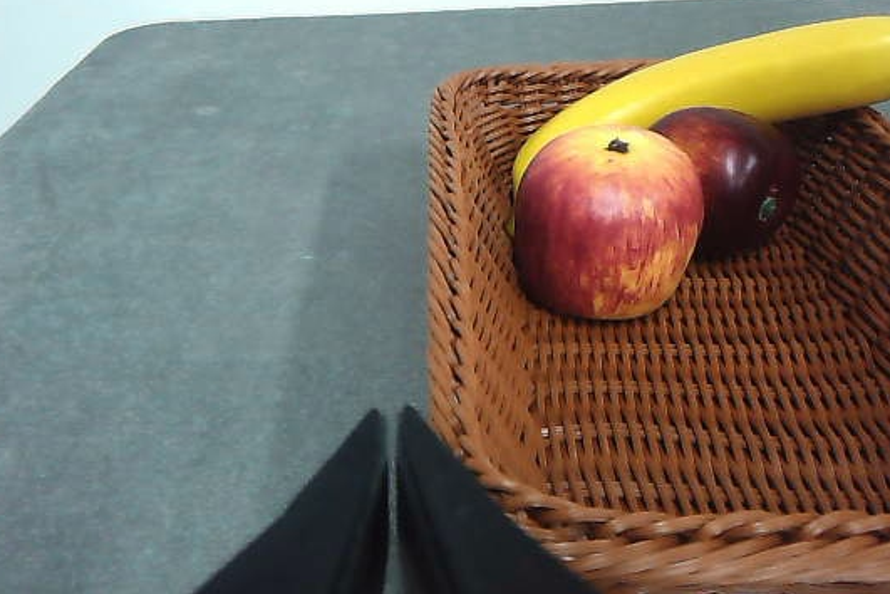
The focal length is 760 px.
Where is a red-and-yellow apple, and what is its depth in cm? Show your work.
Pixel: (609, 205)
Edges: (604, 318), (612, 125)
Apparent span = √((612 − 604)² + (318 − 125)²) = 193 px
Real span ≈ 7.5 cm
Distance = focal length × real span ÷ apparent span = 760 × 7.5 ÷ 193 = 29.5 cm
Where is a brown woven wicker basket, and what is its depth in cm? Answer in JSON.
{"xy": [718, 443], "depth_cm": 25.5}
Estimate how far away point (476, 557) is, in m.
0.079
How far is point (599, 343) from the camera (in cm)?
29.9
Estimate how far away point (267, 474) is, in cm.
26.4
